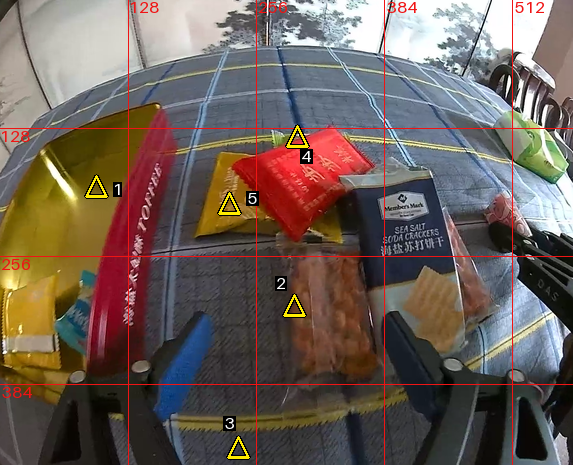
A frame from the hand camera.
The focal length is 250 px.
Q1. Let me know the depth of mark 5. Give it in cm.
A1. 17

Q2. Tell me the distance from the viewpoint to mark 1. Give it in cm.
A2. 19

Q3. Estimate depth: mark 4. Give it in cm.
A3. 23

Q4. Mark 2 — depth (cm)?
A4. 13

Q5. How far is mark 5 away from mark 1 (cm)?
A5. 16

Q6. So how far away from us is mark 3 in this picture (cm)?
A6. 9

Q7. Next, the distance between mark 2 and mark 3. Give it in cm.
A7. 9

